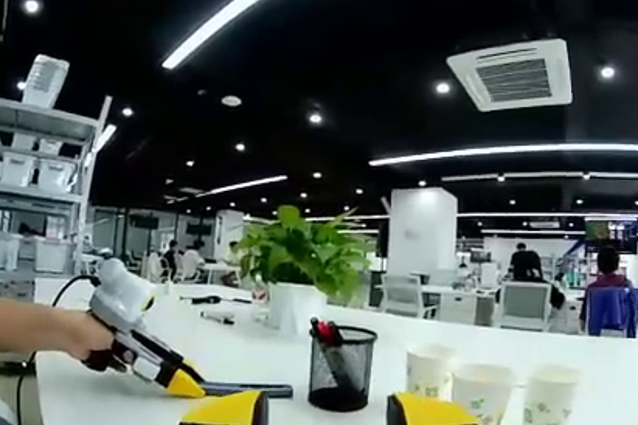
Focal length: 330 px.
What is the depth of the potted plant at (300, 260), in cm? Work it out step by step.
True span ≈ 24.2 cm
Opposite edges: (270, 223), (329, 295)
Apparent span = sqrt((329 - 270)^2 + (295 - 223)^2) = 93 px
Depth = focal length * true span / apparent span = 330 * 24.2 / 93 = 85.9 cm
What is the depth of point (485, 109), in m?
2.599
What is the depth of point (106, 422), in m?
0.253
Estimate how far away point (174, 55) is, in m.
2.255
